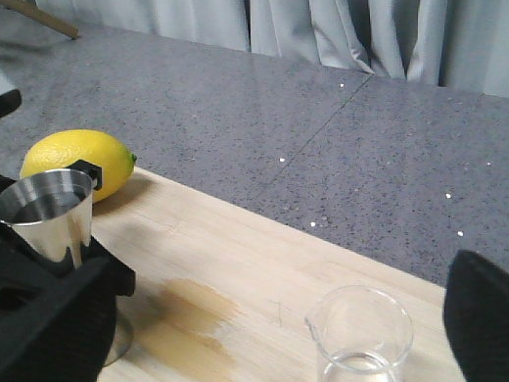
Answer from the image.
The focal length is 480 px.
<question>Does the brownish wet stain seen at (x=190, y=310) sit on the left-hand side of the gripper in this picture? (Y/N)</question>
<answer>Y</answer>
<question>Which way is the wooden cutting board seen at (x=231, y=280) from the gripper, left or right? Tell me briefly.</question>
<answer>Easy: left.</answer>
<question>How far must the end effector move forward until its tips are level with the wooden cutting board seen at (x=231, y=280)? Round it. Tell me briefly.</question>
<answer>Looks like 8 in.</answer>
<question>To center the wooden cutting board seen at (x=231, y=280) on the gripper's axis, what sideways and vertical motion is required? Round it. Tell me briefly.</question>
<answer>Move the gripper 1 in left and 5 in down.</answer>
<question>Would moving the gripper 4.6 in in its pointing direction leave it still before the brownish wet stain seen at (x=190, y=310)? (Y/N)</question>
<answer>Y</answer>
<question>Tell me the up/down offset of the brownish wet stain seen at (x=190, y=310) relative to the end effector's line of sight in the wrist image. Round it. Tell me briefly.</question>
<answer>Offset is 5 in down.</answer>
